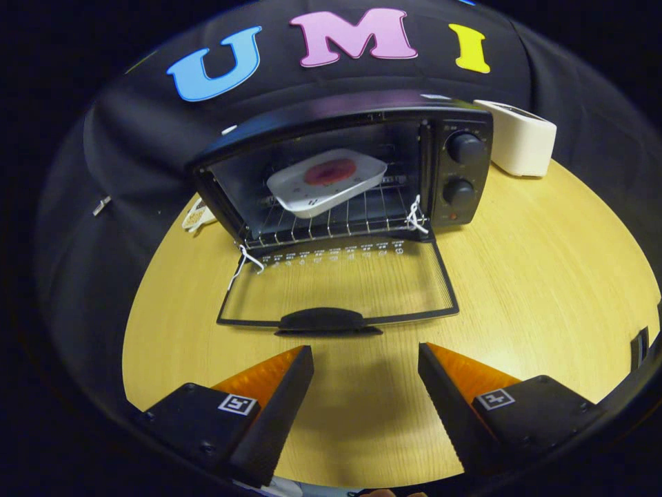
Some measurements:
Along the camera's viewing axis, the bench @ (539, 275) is 20.0 centimetres out.
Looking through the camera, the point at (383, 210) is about 27.1 centimetres away.
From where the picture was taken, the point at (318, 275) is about 29.4 centimetres away.
